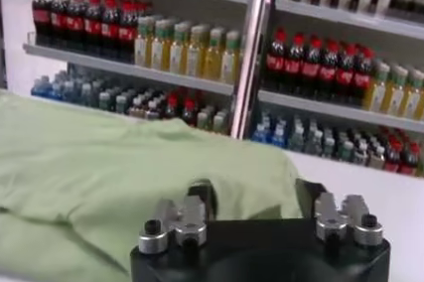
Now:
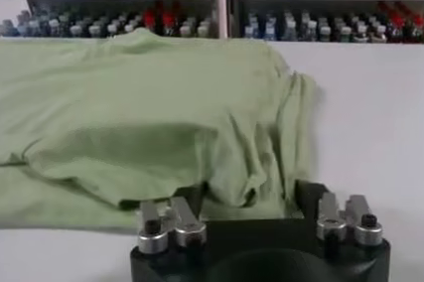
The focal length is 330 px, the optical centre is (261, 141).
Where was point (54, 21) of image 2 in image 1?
[87, 85]
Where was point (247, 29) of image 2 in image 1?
[259, 126]
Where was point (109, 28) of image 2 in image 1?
[134, 100]
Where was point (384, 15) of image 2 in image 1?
[384, 137]
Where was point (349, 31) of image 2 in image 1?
[351, 146]
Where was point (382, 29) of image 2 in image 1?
[381, 150]
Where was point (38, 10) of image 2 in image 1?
[75, 72]
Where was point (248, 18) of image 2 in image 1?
[262, 116]
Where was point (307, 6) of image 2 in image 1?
[316, 117]
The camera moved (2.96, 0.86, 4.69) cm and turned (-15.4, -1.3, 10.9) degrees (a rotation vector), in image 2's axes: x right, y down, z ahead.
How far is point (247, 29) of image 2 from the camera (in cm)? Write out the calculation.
In image 1: (259, 126)
Lens distortion: small
Without the rotation = (259, 126) rotated by (15.4, 1.3, -10.9) degrees = (255, 34)
Shift in x = 255 - 247 = 8 px, too small to triangulate
Estimated depth ~ 128.7 cm
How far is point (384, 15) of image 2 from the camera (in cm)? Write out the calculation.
In image 1: (384, 137)
Lens distortion: small
Without the rotation = (384, 137) rotated by (15.4, 1.3, -10.9) degrees = (387, 20)
Shift in y = 20 - 15 = 5 px, too small to triangulate
Estimated depth ~ 137.2 cm
